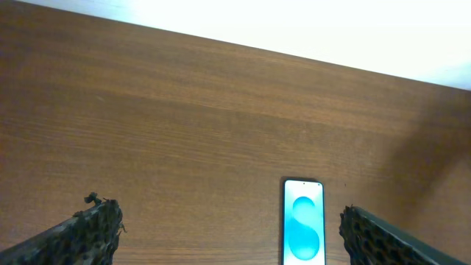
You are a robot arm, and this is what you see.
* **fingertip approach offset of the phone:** 226 millimeters
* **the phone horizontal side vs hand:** right
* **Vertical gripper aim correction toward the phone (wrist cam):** down
